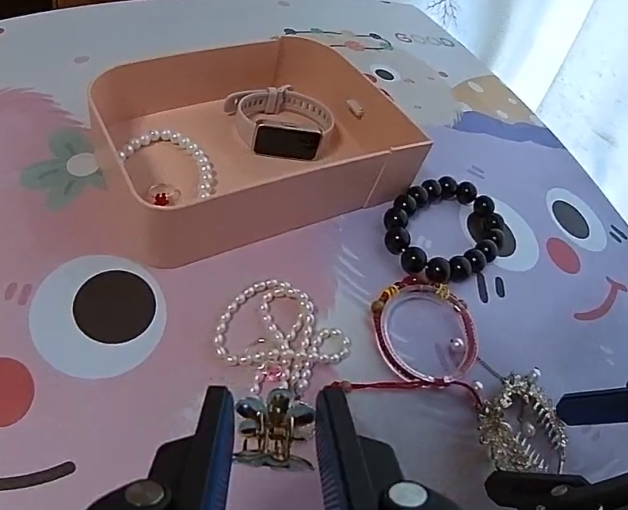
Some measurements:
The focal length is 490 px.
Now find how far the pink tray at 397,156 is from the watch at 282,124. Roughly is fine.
7 cm
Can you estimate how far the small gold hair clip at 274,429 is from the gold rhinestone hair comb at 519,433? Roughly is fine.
13 cm
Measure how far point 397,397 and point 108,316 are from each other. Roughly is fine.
15 cm
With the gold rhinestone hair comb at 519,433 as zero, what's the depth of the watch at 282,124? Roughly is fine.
6 cm
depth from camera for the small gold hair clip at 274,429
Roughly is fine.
20 cm
